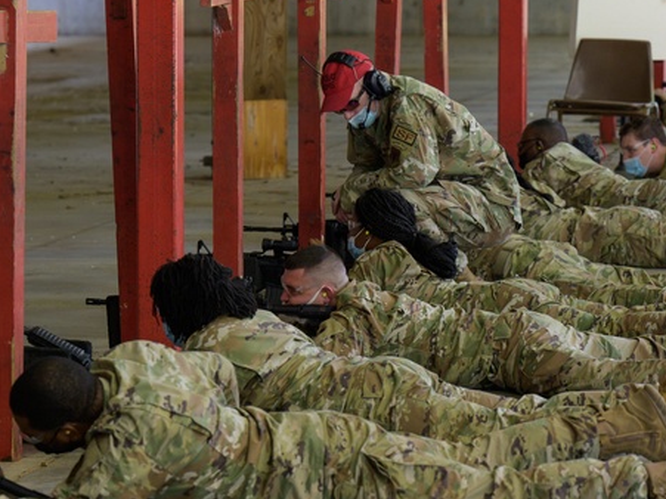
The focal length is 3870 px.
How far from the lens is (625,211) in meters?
17.3

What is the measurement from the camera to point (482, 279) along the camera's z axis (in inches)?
595

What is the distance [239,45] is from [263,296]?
1.53 meters

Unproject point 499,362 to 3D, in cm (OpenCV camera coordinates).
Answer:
(53, 36, 1242)

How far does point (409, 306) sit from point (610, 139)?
51.4ft

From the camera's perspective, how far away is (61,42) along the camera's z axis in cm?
5213

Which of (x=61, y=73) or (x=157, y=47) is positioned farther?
(x=61, y=73)

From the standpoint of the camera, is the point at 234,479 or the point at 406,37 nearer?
the point at 234,479

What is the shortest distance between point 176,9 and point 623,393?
3.04 metres

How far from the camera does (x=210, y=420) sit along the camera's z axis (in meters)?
9.52

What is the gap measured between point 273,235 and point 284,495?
10382 millimetres

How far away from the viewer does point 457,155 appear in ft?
52.2

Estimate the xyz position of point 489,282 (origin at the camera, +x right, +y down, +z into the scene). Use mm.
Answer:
(570, 121, 14110)

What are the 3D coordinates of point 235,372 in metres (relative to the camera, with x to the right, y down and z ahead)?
(-0.27, 0.34, 10.58)

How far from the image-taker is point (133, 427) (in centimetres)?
932

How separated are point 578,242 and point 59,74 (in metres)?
24.5

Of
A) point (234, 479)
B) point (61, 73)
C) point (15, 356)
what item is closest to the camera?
point (234, 479)

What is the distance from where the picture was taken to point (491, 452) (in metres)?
10.3

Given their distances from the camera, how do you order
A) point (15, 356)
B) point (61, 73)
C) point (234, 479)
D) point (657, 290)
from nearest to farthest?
point (234, 479) → point (15, 356) → point (657, 290) → point (61, 73)

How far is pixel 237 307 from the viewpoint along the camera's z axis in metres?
10.8

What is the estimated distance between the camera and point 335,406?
10806 millimetres

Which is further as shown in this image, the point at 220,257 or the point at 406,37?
the point at 406,37

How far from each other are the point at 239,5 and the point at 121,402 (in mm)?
5853
